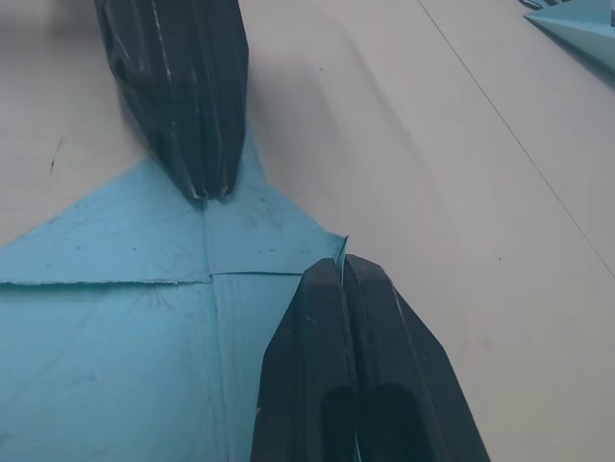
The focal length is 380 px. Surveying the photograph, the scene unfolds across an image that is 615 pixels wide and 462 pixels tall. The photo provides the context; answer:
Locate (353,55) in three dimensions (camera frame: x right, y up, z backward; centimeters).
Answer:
(2.3, 8.8, -19.1)

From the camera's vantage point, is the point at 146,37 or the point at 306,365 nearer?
the point at 306,365

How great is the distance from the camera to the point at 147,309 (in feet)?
0.288

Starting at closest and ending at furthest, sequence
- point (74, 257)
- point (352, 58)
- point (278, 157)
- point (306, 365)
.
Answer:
point (306, 365), point (74, 257), point (278, 157), point (352, 58)

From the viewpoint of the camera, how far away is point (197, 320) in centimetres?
8.9

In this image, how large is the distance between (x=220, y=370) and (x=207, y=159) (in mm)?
55

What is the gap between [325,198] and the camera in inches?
5.13

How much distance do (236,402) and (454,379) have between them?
4.6 centimetres

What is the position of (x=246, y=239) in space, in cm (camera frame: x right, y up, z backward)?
(-1.7, -0.3, -10.6)

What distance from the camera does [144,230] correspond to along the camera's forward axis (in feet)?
0.319

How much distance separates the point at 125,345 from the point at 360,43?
184 millimetres

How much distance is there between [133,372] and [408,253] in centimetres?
9.3

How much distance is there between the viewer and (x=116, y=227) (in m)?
0.095

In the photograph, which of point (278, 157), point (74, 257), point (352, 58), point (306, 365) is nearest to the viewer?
point (306, 365)

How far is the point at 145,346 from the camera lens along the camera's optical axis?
0.085 meters

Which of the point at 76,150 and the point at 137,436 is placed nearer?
the point at 137,436

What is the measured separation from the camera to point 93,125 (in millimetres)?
112

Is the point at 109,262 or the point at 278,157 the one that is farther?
the point at 278,157

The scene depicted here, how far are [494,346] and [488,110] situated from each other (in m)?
0.156

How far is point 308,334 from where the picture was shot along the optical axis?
0.065 meters

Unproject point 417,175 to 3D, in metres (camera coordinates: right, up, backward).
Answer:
(0.047, 0.022, -0.160)

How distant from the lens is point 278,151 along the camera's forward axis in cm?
13.4
